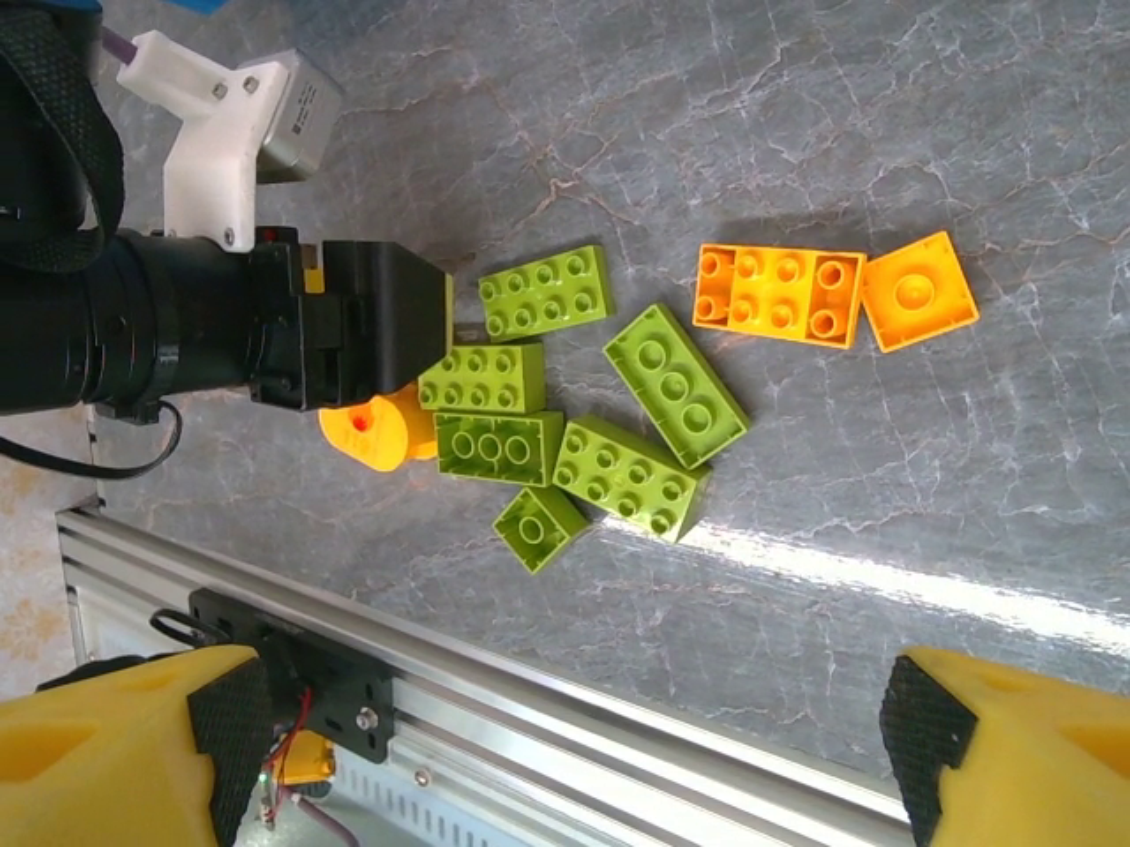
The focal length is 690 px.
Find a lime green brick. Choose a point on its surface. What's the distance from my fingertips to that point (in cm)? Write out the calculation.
Where the fingertips would meet: at (574, 677), depth ≈ 9.3 cm
Lime green brick: at (625, 475), depth ≈ 29.4 cm
Forward = object depth - fingertip depth = 29.4 - 9.3 = 20.1 cm
Right of the fingertips ≈ 2.2 cm
Down from the fingertips ≈ -1.1 cm
Straight-line distance = √(forward² + right² + down²) = √(20.1² + 2.2² + (-1.1)²) = 20.2 cm
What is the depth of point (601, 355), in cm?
31.2
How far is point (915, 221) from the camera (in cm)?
24.0
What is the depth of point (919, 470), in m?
0.25
